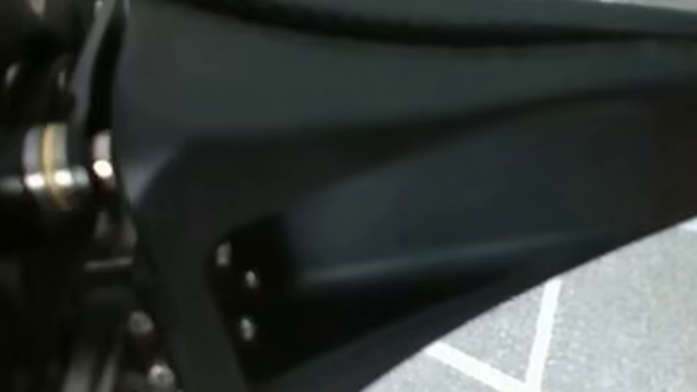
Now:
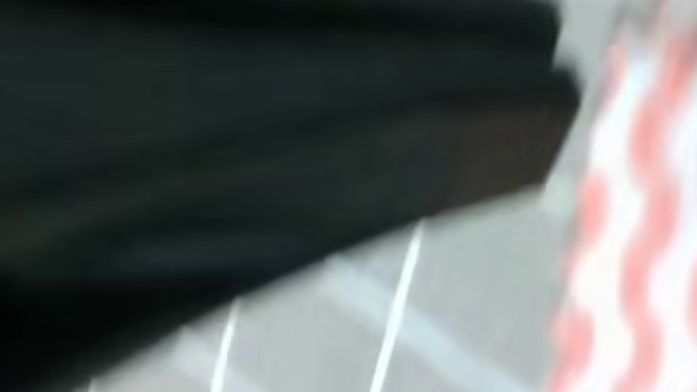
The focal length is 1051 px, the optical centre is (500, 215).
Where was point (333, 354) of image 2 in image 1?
out of view
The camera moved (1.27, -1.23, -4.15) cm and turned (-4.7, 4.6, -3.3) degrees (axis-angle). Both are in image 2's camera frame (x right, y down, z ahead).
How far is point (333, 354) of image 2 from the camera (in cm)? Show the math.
In image 1: out of view, so can't triangulate
Depth ≈ 24.0 cm
